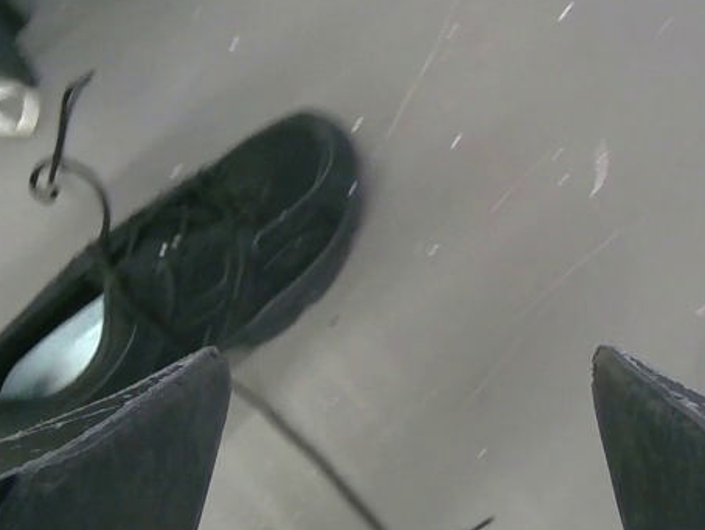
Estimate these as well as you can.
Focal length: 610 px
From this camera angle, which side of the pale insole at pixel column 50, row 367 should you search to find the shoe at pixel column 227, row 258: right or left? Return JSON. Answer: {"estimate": "right"}
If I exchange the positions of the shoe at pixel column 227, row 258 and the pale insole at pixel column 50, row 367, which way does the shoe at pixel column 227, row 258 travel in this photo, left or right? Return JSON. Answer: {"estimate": "left"}
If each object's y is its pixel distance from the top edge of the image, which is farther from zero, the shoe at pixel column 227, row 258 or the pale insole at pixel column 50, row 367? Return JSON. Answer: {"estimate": "the pale insole"}
